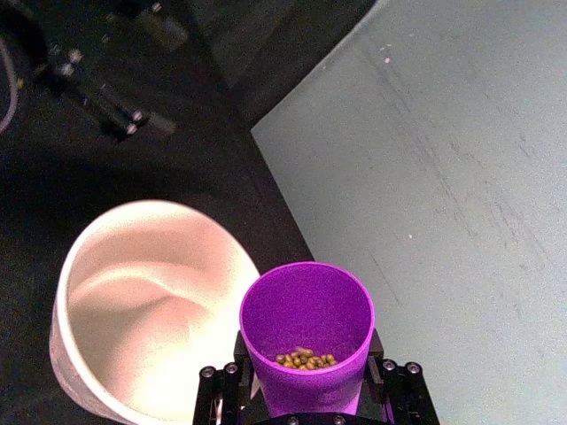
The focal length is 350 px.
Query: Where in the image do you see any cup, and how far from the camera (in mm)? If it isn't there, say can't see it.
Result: x=305, y=305, 165 mm
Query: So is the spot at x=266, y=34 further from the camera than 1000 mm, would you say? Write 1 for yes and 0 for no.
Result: 0
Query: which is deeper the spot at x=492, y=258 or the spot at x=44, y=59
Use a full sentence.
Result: Between the spot at x=492, y=258 and the spot at x=44, y=59, the greater distance from the camera belongs to the spot at x=492, y=258.
